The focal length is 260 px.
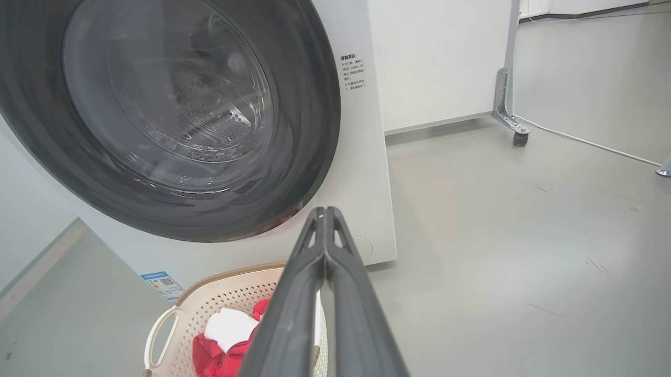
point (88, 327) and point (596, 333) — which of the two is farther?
point (88, 327)

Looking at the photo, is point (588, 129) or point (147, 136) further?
point (588, 129)

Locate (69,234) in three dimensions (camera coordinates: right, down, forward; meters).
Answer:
(-1.170, 0.112, 1.097)

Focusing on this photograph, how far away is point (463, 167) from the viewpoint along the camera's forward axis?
92.2cm

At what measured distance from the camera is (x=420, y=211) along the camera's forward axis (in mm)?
794

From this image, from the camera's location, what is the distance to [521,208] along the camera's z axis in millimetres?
710

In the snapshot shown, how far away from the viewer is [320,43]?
32.9 cm

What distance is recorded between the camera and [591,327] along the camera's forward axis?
44.6 centimetres

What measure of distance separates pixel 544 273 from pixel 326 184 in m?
0.507

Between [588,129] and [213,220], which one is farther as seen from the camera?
[588,129]

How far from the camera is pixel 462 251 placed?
64.3cm

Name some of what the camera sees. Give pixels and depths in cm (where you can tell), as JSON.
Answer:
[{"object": "white washing machine", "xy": [367, 199], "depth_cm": 50.7}, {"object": "white cable", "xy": [595, 144]}, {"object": "grey floor", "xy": [498, 235], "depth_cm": 65.5}, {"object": "white garment", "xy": [228, 326], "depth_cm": 47.0}]

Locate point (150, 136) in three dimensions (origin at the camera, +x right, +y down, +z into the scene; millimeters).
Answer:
(-322, -126, 443)

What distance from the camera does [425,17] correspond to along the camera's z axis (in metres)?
0.828

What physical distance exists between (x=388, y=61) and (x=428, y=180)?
0.439 m

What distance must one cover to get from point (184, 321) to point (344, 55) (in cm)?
54.9

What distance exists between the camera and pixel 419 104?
995mm

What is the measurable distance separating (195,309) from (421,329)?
45.8 cm
